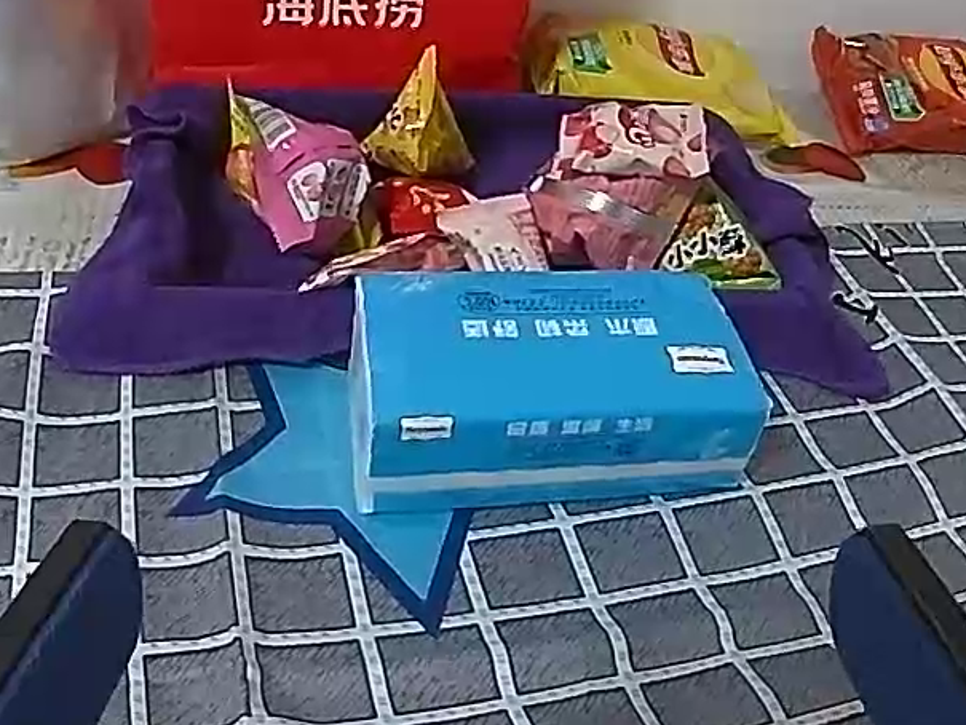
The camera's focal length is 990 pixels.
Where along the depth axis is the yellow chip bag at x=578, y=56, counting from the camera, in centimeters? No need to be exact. roughly 64 cm
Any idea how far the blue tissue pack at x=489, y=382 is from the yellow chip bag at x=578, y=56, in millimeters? roughly 341 mm
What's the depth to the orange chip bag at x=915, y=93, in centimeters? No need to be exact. roughly 70 cm
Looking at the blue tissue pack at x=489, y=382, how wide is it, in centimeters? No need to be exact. roughly 9 cm
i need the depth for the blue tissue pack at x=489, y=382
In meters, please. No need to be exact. roughly 0.36 m
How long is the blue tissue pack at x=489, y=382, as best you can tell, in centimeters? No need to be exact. roughly 16 cm
